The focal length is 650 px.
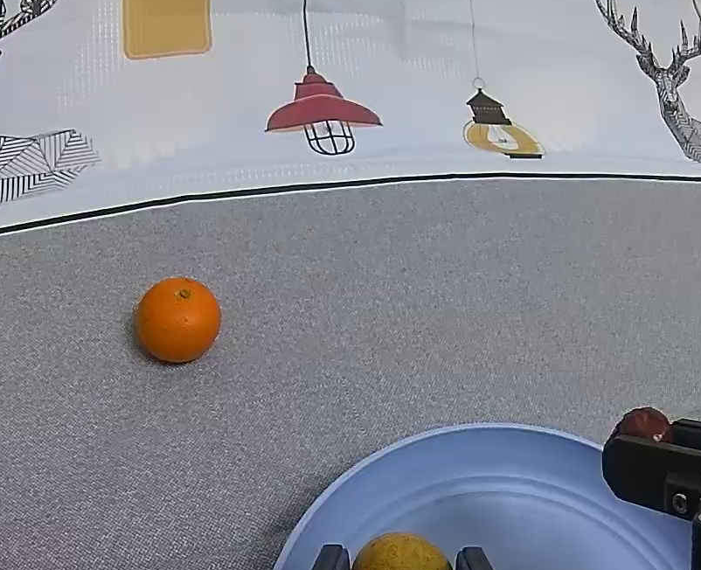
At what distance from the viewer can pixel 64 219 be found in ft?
1.123

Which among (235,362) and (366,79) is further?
(366,79)

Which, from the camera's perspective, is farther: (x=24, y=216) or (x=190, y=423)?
(x=24, y=216)

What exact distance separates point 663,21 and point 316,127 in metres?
0.398

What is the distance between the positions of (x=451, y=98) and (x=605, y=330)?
0.227 metres

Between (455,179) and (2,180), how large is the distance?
0.291m

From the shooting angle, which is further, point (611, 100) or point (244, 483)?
point (611, 100)

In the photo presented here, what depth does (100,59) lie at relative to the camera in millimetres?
397

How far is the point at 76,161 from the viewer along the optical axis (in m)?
0.376

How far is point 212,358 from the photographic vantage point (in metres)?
0.294

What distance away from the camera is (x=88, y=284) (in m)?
0.311

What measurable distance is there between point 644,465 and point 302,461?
14.5cm

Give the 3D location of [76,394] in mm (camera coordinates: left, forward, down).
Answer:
(121, 264, 44)

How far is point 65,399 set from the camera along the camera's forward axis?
0.262 m

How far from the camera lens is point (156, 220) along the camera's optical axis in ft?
1.160

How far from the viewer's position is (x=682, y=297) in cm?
39.4

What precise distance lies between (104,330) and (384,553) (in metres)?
0.204

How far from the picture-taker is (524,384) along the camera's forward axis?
31.1cm

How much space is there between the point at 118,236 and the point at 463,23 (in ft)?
1.043

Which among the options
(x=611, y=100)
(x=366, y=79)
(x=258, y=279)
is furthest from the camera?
(x=611, y=100)

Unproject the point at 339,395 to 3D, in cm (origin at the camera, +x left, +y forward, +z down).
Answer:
(0.5, 28.9, 4.9)

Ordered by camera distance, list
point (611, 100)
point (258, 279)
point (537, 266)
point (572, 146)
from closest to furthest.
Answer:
point (258, 279)
point (537, 266)
point (572, 146)
point (611, 100)

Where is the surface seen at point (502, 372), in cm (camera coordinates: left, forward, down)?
(-7.5, 31.4, 4.3)
